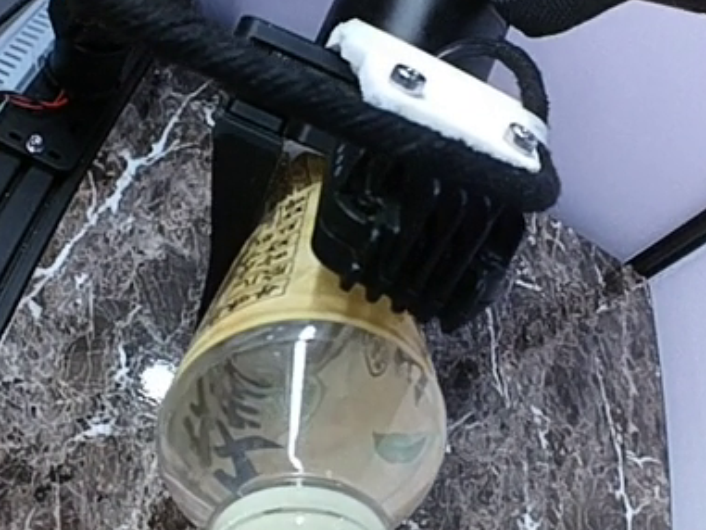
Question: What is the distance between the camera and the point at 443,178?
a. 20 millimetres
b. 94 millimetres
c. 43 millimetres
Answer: b

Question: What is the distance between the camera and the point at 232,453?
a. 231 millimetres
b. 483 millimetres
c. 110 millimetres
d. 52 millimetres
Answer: c

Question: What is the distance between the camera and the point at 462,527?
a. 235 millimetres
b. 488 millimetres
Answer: b

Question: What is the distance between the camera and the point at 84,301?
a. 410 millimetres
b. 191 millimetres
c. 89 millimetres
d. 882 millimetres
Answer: a

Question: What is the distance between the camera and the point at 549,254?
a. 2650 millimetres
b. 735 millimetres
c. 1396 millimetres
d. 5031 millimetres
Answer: b

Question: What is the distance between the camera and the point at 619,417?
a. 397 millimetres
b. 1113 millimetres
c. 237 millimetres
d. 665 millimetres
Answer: d

